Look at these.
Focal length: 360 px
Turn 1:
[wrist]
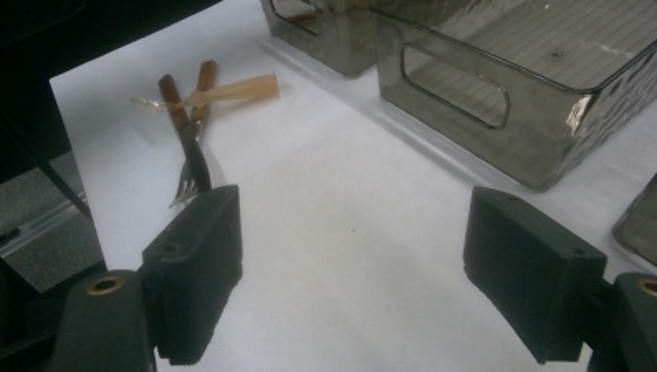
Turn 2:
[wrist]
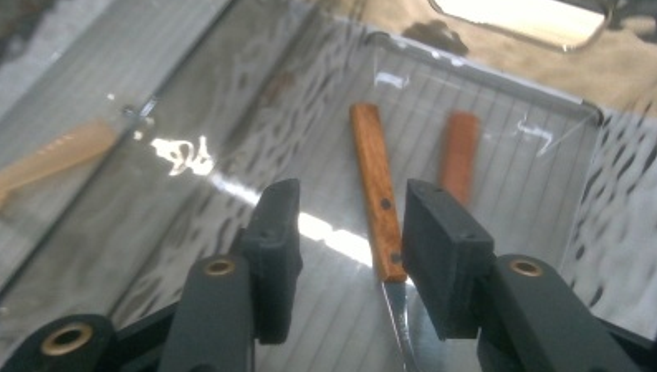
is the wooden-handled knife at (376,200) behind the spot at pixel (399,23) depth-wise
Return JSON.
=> {"result": false}
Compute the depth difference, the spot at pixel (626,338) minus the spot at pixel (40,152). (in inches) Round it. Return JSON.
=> {"result_in": -5}
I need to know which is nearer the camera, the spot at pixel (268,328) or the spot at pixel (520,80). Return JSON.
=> {"result": "spot at pixel (268,328)"}
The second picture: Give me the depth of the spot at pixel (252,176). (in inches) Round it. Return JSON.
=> {"result_in": 8}
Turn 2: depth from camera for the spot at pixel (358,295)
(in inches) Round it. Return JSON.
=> {"result_in": 7}
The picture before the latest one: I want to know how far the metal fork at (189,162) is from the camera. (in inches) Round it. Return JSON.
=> {"result_in": 11}
